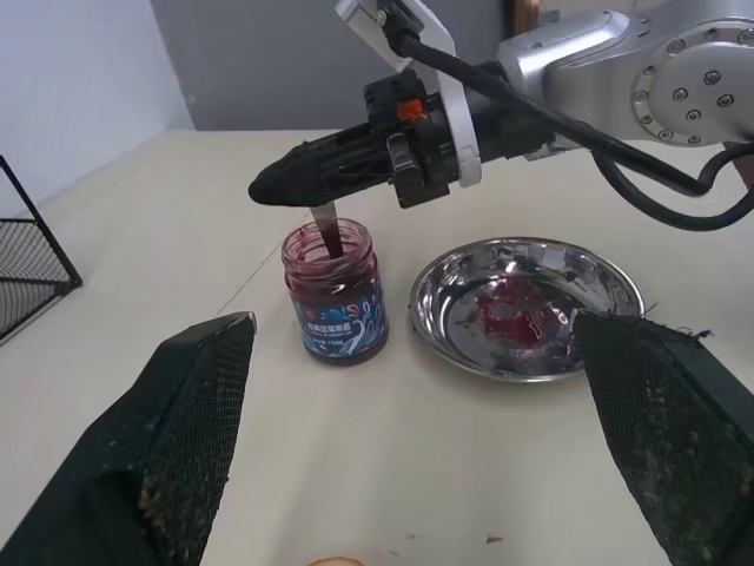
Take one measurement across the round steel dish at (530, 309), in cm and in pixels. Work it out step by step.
Actual span: about 13.8 cm
Opposite edges: (409, 309), (643, 309)
Span in the image = 643 - 409 = 234 px
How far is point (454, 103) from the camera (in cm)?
20.9
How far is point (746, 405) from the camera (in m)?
0.06
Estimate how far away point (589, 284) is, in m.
0.30
